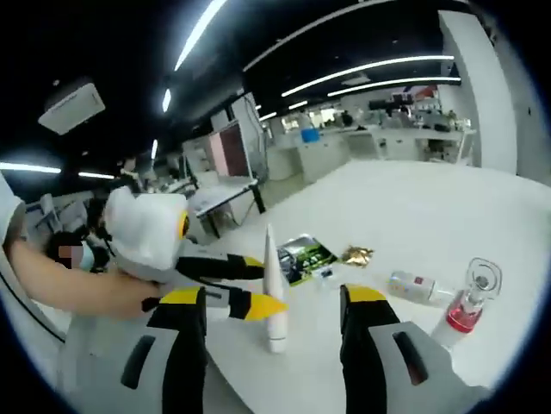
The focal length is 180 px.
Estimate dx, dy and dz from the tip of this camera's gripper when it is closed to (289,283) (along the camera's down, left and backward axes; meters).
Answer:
(0.097, -0.023, -0.219)

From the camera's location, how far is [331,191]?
734 millimetres

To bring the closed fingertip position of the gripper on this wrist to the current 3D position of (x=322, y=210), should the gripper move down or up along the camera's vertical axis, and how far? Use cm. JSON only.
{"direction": "up", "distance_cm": 4.5}

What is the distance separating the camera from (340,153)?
2367 millimetres

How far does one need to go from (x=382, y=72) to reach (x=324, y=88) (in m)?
1.85

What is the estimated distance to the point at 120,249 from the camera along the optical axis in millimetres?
107

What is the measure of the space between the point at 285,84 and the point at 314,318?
17.495 ft

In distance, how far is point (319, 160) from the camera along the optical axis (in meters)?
2.75

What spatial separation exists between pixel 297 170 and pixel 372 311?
12.308ft

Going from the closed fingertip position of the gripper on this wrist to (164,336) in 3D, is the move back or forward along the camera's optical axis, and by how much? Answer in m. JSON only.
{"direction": "back", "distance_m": 0.076}

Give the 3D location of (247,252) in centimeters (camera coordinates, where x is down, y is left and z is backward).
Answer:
(12.5, 7.1, -50.0)

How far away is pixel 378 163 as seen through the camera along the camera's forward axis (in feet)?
3.04

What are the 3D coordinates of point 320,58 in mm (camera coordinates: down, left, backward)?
(-3302, -1062, -2918)

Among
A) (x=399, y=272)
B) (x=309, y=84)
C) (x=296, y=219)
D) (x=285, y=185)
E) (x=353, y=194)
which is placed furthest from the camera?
(x=309, y=84)

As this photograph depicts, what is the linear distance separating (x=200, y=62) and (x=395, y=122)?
14.232 ft

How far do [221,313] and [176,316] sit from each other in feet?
0.29

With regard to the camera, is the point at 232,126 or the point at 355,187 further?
the point at 355,187

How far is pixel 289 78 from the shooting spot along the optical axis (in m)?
3.89

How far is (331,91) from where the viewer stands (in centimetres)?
434.2

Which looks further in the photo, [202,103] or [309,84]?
[309,84]

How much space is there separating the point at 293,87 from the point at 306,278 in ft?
17.75

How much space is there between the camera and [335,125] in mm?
4787

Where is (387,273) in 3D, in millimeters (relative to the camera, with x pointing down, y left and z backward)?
(124, -217, -278)

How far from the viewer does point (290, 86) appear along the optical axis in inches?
171.04

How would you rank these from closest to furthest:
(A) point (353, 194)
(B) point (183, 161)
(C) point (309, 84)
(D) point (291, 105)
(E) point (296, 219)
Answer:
1. (E) point (296, 219)
2. (A) point (353, 194)
3. (B) point (183, 161)
4. (C) point (309, 84)
5. (D) point (291, 105)

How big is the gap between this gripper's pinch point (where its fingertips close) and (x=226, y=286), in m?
0.07

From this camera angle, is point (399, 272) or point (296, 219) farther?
point (296, 219)
